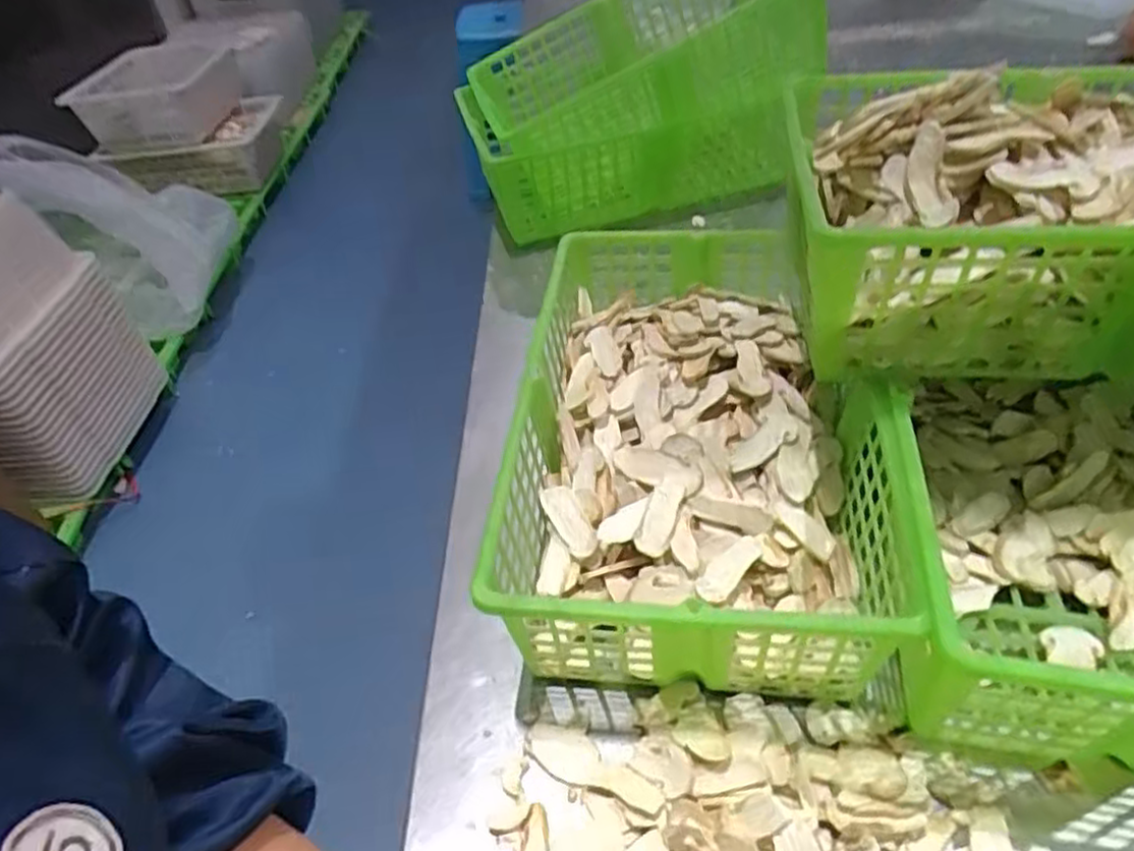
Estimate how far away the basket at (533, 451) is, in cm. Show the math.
Opposite edges: (713, 232), (713, 690)
Actual size ≈ 30.0 cm
Apparent size = 690 − 232 = 458 px
Focal length ≈ 740 px
Depth = focal length × actual size ÷ apparent size = 740 × 30.0 ÷ 458 = 48.5 cm
